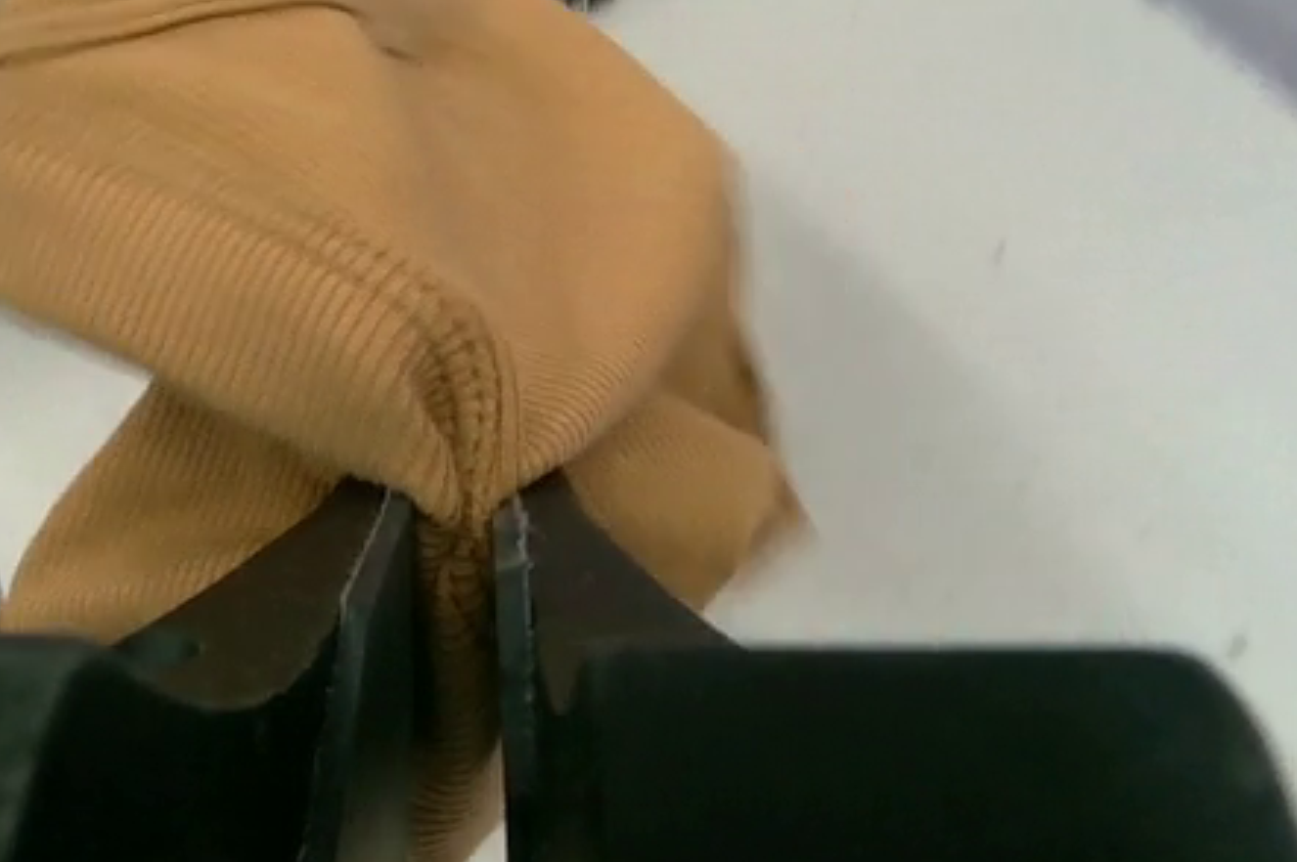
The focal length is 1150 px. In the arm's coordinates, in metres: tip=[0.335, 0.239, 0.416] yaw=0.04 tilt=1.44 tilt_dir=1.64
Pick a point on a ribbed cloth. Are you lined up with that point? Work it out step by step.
Ribbed cloth: at (291, 153)
Going straight down, the gripper lands at: (468, 438)
Gap right in the picture ≈ -0.010 m
Gap up in the picture ≈ 0.014 m
Picture right, in the arm's axes = (cos(yaw), sin(yaw)) = (cos(0.04), sin(0.04)) = (0.999, 0.040)
Picture up, in the arm's axes = (-sin(yaw), cos(yaw)) = (-0.040, 0.999)
Move = gap right × picture right + gap up × picture up = -0.010 × (0.999, 0.040) + 0.014 × (-0.040, 0.999) = (-0.011, 0.014) m
New position = tip + move = (0.335, 0.239) + (-0.011, 0.014) = (0.324, 0.253) m
Distance to move = √((-0.011)² + 0.014²) = 0.018 m
Lined up (within 0.02 m)? 0.018 < 0.02, so yes
